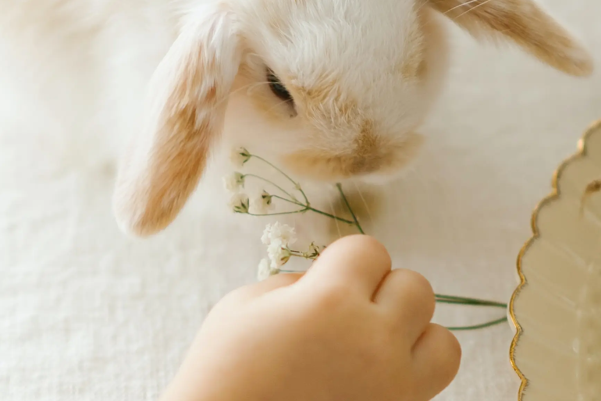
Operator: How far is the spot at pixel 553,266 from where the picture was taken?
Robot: Around 0.658 m
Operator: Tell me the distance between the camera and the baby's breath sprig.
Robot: Around 0.701 m
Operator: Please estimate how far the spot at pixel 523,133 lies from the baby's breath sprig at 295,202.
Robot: Around 0.072 m
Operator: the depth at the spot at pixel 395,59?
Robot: Around 0.671 m
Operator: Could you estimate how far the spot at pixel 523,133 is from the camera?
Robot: Around 0.733 m
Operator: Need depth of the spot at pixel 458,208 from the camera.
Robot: Around 0.714 m
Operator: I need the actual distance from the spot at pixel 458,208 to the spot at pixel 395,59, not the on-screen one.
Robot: Around 0.062 m
